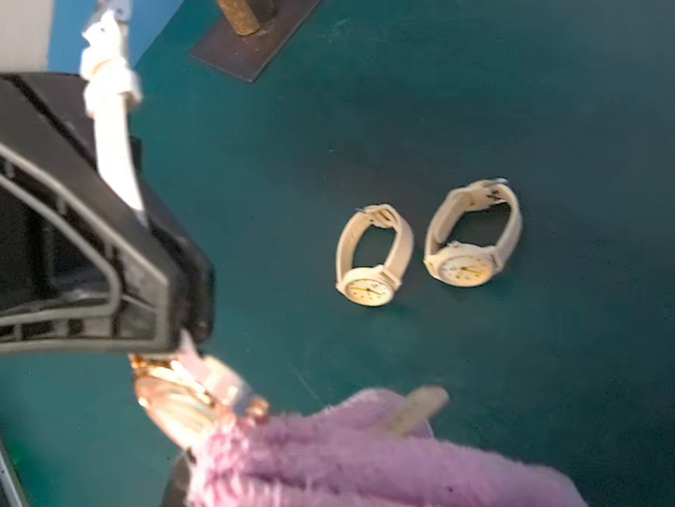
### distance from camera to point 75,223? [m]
Depth: 0.094m.

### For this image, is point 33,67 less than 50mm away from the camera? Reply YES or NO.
NO.

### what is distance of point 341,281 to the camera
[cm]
Looks like 36.0cm.

